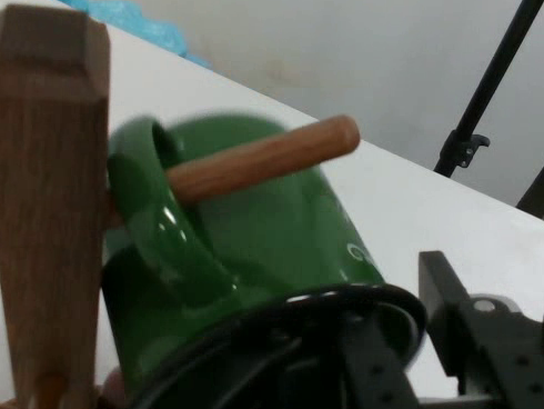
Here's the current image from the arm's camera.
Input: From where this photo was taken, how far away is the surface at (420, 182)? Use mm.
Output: 581
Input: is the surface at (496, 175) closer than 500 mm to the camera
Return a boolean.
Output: false
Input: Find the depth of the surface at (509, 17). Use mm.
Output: 885
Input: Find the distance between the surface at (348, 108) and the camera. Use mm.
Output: 1087
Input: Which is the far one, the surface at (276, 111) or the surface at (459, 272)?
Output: surface at (276, 111)
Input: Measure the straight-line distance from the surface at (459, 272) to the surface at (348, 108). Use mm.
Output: 601
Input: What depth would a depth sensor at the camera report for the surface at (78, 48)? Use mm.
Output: 118
